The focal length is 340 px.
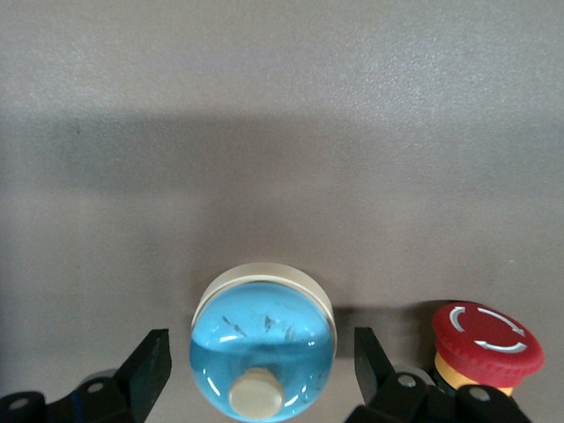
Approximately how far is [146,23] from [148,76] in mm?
19

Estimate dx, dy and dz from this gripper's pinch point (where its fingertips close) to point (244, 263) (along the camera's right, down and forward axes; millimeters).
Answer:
(-7, -37, -13)

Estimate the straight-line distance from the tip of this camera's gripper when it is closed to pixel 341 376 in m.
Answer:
0.04

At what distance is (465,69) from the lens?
127 mm

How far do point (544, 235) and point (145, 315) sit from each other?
0.18 meters

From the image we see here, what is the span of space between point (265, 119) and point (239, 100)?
1.2 centimetres

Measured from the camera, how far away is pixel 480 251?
0.15 metres

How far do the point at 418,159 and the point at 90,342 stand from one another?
0.17 meters

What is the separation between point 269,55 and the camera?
0.13 metres

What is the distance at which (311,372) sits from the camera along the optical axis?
12.5cm

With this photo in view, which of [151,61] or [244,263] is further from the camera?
[244,263]

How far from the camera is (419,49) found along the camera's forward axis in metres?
0.13

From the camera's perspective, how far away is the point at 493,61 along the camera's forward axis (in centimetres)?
12.6

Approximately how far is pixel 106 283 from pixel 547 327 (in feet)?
0.67

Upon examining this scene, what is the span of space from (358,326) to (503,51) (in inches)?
4.95

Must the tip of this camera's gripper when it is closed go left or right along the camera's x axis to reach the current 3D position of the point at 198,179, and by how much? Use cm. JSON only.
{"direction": "left", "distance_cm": 2.4}

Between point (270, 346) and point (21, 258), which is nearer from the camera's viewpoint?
point (270, 346)

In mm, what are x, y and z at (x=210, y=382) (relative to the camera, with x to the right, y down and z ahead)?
(-28, 64, 127)

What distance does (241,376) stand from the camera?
119mm

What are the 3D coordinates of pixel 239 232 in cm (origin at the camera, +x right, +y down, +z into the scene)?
(-1.9, 0.8, 14.7)

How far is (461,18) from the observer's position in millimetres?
123

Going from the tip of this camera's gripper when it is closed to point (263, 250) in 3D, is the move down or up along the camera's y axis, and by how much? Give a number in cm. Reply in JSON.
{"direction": "up", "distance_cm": 4.3}

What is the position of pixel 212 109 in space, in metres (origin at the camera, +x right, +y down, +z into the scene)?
(-0.028, -0.041, 0.134)

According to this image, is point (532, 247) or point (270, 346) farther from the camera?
point (532, 247)

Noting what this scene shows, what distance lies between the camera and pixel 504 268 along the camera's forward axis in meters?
0.15
